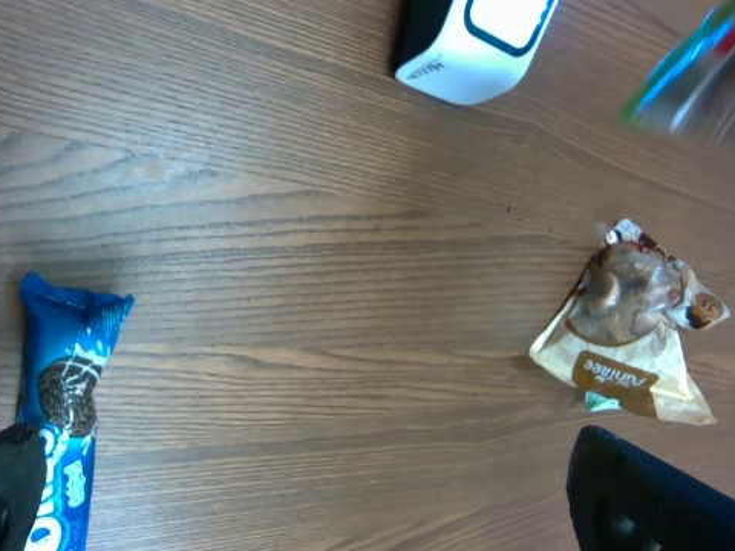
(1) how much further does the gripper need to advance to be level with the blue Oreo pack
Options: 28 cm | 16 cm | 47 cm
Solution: 16 cm
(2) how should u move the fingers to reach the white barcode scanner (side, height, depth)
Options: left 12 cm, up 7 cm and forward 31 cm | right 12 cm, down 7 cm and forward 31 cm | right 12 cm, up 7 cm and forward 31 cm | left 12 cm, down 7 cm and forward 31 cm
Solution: right 12 cm, up 7 cm and forward 31 cm
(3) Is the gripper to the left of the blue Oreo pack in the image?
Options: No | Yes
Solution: No
